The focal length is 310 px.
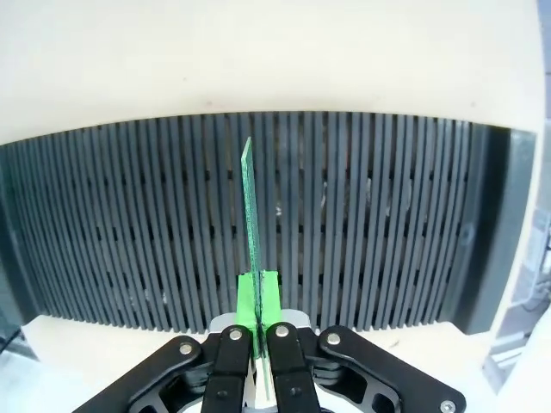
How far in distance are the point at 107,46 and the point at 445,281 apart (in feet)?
1.090

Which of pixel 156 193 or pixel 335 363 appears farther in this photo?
pixel 156 193

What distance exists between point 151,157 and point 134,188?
0.087 ft

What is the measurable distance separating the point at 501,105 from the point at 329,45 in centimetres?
15.6

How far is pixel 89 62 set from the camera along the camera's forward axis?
0.641ft

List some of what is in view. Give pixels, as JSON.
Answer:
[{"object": "BCB", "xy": [250, 216]}]

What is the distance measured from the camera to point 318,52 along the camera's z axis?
0.197 meters

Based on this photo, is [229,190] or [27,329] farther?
[27,329]

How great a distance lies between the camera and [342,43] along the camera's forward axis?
19.5 cm

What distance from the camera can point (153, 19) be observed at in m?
0.187

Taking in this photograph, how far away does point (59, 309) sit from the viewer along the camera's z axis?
0.803 ft

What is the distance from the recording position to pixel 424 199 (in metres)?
0.208

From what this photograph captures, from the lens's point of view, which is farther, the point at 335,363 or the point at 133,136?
the point at 133,136

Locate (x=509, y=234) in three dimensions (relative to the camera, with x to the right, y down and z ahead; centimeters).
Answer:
(17.8, 1.6, 19.4)

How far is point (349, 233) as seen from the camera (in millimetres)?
217

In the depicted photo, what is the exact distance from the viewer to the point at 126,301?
239 millimetres

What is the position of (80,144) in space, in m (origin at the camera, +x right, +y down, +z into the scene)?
(-0.146, -0.051, 0.196)

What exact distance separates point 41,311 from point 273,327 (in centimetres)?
28.7
